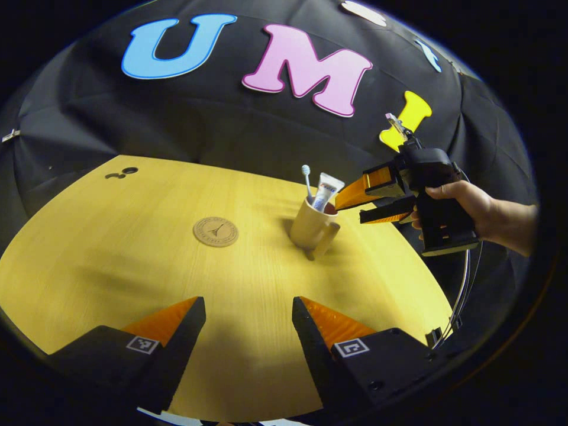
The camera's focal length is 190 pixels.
Q: From the camera, how far is point x=384, y=181?
A: 22.5 cm
Q: Please identify which of point x=281, y=145 and point x=271, y=347 is nearest the camera.
A: point x=271, y=347
Q: How far does point x=165, y=344 lie from the point of view of this shot?
A: 6.1 cm
Q: depth check: point x=268, y=247 vs point x=354, y=162, which is farther
A: point x=354, y=162
Q: If you stretched a string from point x=165, y=344 straight to point x=268, y=247, how long would it be?
A: 30.0 cm
